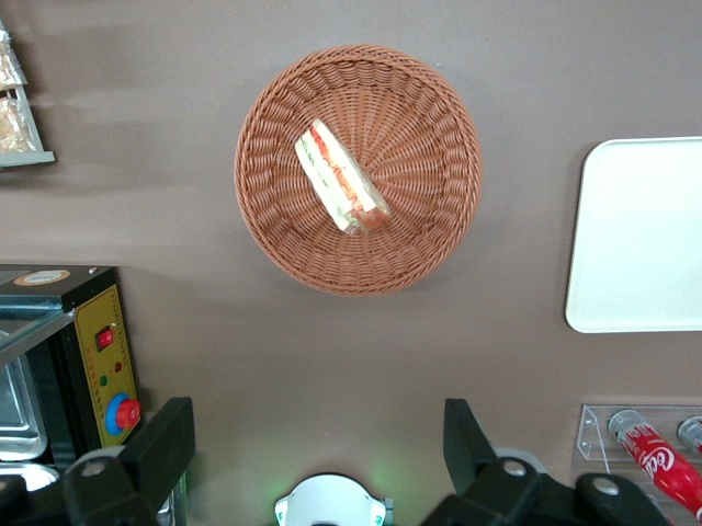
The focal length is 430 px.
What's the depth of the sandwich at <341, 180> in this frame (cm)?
About 46.1 cm.
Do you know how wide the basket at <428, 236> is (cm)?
29.3 cm or so.
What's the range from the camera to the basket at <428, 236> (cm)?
Estimated at 55.7 cm.
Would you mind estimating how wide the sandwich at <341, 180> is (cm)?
It measures about 5.5 cm.
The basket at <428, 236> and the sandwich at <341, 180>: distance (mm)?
Straight line: 156 mm.
